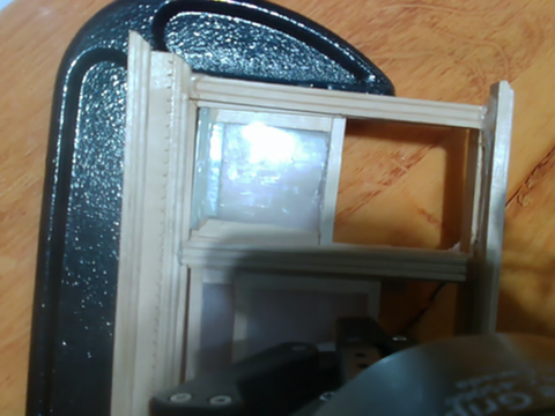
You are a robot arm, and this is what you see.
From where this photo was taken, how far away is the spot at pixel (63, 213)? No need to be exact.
21 centimeters
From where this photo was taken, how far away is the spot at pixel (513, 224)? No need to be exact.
25 centimeters
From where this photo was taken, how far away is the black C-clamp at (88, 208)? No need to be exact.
21 centimeters
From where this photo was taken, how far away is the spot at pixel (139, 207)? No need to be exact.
19 centimeters
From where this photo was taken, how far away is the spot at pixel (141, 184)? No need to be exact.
19 centimeters
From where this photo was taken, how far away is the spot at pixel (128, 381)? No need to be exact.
20 centimeters
